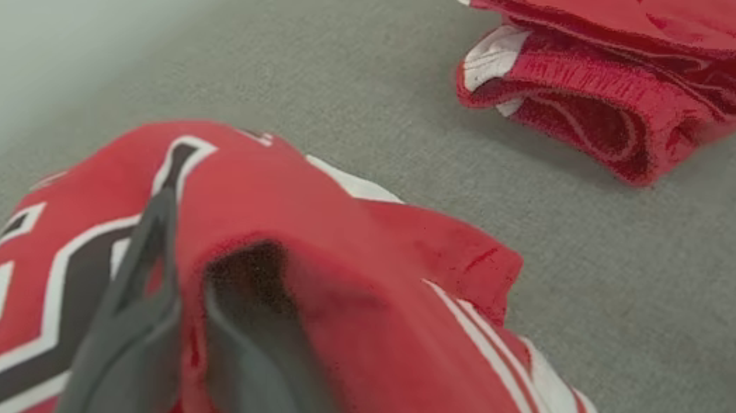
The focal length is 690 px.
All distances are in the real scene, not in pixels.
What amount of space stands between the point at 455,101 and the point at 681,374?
165 millimetres

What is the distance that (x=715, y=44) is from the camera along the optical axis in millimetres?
315

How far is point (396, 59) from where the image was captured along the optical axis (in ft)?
1.369

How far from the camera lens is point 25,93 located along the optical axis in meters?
0.482

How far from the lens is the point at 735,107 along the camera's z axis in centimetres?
33.2

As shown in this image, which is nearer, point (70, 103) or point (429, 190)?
point (429, 190)

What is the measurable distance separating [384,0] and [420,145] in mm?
142

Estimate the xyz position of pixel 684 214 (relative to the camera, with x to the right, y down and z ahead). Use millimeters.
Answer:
(137, 2, 352)

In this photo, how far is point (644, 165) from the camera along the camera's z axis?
348mm

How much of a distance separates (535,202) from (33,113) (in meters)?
0.369

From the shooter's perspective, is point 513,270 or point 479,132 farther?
point 479,132

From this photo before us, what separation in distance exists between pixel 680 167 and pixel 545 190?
67 millimetres

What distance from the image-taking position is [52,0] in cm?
46.5

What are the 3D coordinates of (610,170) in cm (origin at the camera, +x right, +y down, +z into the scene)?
(10.9, -1.8, 35.8)

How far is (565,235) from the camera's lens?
336 millimetres

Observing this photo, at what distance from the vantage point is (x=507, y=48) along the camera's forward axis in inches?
13.51

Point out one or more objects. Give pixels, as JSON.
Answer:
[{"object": "red garment", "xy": [410, 330]}]

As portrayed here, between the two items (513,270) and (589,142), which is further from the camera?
(589,142)
